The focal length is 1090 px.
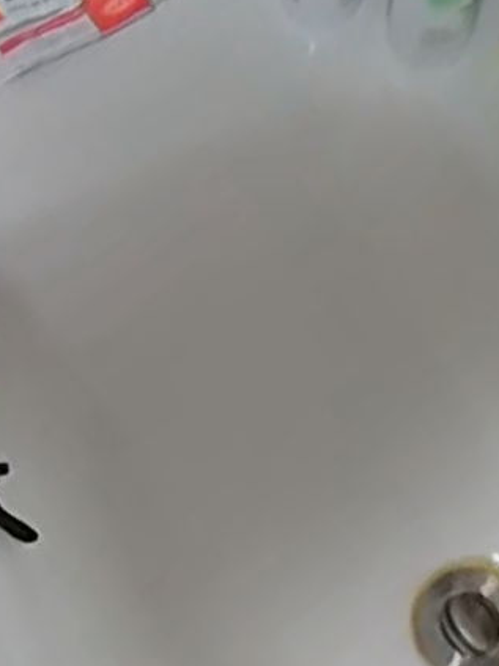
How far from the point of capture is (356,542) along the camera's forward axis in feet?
1.950

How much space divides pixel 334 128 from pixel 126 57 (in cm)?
11.8

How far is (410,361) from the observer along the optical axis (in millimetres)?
593

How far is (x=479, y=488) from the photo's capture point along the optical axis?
589 mm

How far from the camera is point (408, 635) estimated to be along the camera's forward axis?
0.585m

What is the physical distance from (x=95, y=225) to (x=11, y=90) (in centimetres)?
8.4

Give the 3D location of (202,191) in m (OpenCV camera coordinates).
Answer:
(-0.025, -0.077, 0.590)

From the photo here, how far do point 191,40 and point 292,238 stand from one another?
0.121 meters

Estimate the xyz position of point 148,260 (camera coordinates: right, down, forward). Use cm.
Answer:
(-5.3, -3.9, 58.6)

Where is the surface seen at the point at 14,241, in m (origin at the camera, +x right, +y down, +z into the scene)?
(-0.121, -0.048, 0.572)

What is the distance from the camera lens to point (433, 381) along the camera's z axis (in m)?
0.592

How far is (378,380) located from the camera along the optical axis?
595mm

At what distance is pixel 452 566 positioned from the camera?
1.927ft

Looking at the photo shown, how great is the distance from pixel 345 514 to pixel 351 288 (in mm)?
123

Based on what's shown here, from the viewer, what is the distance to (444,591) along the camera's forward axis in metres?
0.589

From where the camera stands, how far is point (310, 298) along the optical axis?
596 millimetres

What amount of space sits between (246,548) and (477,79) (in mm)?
282

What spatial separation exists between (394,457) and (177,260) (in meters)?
0.159
